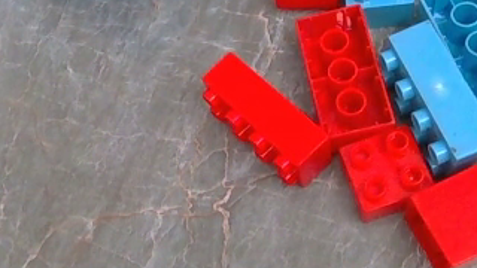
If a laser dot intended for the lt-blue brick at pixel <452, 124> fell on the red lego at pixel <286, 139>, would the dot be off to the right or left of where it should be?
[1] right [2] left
[2] left
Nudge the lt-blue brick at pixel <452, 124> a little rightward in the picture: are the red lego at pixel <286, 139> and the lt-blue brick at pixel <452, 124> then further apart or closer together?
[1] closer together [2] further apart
[2] further apart
